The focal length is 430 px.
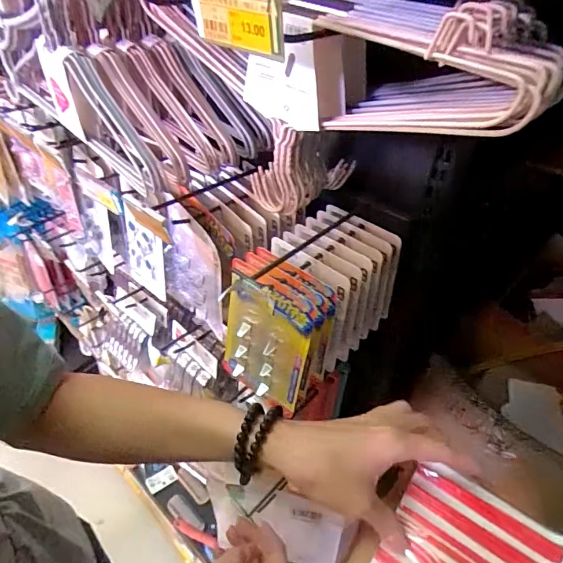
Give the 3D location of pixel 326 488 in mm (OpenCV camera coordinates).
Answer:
(33, 151, 322)

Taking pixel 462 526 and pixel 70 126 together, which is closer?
pixel 462 526

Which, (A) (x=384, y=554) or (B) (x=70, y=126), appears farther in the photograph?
(B) (x=70, y=126)

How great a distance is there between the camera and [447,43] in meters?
0.292

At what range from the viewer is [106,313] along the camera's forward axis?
3.819ft

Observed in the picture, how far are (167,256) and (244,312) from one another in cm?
20.2

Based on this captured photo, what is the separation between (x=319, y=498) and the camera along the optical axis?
12.74 inches

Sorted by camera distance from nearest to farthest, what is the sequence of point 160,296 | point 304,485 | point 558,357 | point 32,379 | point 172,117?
point 304,485, point 32,379, point 172,117, point 160,296, point 558,357

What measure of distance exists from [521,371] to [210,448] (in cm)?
76.8

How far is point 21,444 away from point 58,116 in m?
0.438

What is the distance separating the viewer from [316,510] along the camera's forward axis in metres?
0.881

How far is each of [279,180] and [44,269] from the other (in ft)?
3.605

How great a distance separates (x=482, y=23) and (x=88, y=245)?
695 mm

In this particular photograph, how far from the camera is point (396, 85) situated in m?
0.441

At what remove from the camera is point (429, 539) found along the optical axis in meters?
0.350

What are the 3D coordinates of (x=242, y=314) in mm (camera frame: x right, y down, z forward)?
(-47, 38, 509)

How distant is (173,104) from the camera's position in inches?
21.17

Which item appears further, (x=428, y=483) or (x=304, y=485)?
(x=428, y=483)

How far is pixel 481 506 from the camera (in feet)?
1.173

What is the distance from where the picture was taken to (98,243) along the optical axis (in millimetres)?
755

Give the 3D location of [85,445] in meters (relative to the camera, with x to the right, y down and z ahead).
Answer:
(-0.168, 0.141, 0.374)

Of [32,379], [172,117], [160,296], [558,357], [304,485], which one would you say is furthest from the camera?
[558,357]

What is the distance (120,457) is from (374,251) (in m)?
0.359
